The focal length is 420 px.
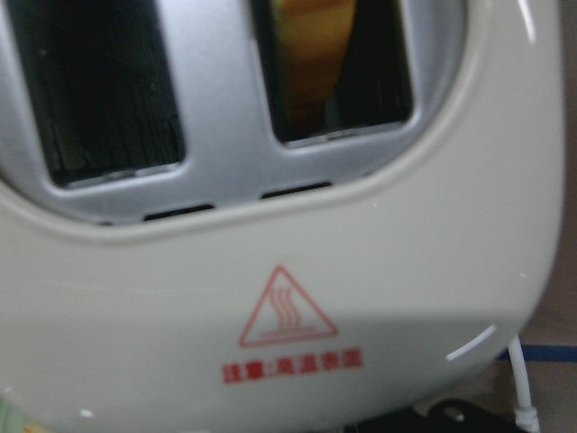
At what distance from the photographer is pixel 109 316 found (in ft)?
0.253

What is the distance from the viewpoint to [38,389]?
0.080 meters

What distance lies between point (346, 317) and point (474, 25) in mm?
56

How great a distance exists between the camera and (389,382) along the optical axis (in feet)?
0.263

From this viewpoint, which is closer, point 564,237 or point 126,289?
point 126,289

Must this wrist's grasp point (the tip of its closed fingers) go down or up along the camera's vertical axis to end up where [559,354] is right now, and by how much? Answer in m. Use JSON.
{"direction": "down", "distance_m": 0.022}

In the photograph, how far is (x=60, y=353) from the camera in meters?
0.078

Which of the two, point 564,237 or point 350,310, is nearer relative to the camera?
point 350,310

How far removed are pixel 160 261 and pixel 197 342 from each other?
0.054 feet

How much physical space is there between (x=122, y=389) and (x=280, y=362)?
31mm

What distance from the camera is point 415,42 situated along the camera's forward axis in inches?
2.93

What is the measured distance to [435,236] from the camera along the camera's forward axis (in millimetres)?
76

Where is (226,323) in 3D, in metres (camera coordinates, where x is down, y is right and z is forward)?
(0.020, -0.012, 0.076)

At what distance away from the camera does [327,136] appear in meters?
0.080

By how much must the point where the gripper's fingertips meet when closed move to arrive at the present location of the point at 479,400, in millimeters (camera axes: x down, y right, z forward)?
(50, 99, 85)

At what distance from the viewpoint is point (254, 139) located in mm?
77

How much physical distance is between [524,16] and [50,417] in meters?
0.116

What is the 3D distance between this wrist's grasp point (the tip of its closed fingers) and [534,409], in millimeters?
156

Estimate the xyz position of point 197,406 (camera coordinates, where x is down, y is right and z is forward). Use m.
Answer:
(0.037, -0.018, 0.079)

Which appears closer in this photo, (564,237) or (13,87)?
(13,87)

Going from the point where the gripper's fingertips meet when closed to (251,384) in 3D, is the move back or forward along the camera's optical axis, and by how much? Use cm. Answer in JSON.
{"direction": "back", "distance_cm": 8.2}

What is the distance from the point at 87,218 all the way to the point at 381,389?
64mm

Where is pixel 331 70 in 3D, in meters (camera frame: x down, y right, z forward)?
(-0.031, 0.008, 0.089)

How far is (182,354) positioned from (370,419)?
0.137 feet

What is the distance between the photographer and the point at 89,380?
7.9 cm
